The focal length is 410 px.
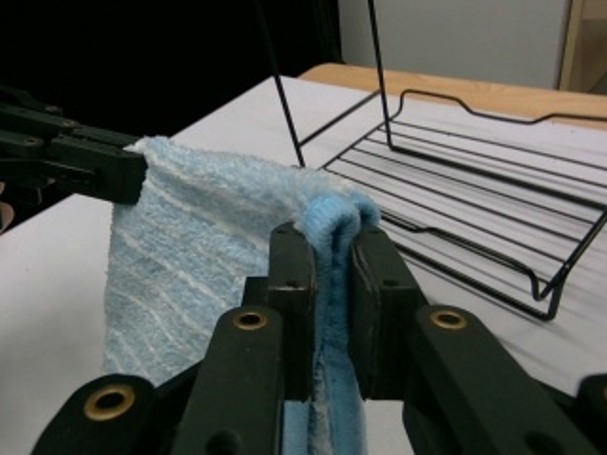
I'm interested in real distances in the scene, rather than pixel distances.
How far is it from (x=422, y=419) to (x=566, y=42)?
1.54m

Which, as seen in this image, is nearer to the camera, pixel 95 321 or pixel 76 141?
pixel 76 141

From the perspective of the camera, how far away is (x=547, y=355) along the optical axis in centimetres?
22.1

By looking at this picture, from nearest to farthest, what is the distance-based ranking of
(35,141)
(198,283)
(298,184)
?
(298,184)
(198,283)
(35,141)

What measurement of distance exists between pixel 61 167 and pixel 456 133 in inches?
13.46

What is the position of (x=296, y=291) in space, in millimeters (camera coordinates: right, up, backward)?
(-1, -12, -76)

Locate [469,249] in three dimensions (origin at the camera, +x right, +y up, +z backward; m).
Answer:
(0.114, -0.015, -0.288)

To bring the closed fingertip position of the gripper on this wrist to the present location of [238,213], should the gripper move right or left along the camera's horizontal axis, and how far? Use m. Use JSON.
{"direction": "left", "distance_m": 0.026}

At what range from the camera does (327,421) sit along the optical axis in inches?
3.48

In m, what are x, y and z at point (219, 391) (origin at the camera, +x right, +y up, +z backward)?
(-0.011, -0.021, -0.053)

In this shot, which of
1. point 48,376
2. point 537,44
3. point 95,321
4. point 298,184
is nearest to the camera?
point 298,184

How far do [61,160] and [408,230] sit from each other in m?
0.23

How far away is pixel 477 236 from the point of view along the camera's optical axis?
0.29 metres

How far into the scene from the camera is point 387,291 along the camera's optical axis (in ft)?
0.25

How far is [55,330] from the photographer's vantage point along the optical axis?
32.6cm

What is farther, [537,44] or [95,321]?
[537,44]

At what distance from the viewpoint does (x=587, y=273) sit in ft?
0.83

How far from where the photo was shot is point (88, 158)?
0.17 m

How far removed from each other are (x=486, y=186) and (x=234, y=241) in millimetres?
263

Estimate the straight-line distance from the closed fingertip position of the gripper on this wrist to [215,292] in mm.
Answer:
42

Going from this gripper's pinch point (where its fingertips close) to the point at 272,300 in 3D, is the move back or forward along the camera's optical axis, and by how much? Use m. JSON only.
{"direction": "back", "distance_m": 0.037}

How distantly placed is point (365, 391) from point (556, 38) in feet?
5.01

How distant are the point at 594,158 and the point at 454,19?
4.376 ft

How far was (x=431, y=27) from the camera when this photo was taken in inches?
59.46

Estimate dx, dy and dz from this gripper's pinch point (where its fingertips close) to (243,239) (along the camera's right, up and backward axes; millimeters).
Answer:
(-24, 3, -17)

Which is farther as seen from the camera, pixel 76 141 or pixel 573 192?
pixel 573 192

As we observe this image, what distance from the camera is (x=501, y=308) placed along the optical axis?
0.25 m
